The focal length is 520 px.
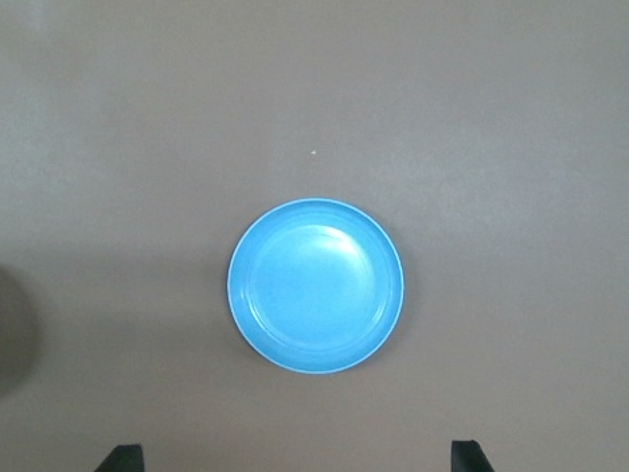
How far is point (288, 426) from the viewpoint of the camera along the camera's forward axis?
608 millimetres

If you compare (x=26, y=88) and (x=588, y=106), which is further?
(x=26, y=88)

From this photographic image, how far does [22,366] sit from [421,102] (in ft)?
1.856

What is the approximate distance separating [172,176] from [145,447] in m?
0.325

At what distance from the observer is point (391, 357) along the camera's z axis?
59.7cm

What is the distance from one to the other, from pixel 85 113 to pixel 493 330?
0.535 metres

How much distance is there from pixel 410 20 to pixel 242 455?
53.9cm

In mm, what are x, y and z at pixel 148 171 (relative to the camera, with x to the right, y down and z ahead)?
(-192, -74, 613)

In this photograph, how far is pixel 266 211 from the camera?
1.982 ft

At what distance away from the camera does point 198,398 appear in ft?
2.017

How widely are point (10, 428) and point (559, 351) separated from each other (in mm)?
664

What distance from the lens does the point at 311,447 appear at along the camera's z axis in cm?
60.6

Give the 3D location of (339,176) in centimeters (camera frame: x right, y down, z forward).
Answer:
(2.9, -6.7, 59.7)

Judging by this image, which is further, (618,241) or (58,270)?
(58,270)

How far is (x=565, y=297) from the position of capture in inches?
22.86

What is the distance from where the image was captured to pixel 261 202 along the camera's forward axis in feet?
1.981

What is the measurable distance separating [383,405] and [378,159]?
0.285 m

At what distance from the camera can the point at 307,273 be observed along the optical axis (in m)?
0.595

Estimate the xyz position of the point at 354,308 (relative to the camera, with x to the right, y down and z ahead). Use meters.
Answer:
(0.046, 0.083, 0.592)

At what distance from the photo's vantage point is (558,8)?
57.6 cm
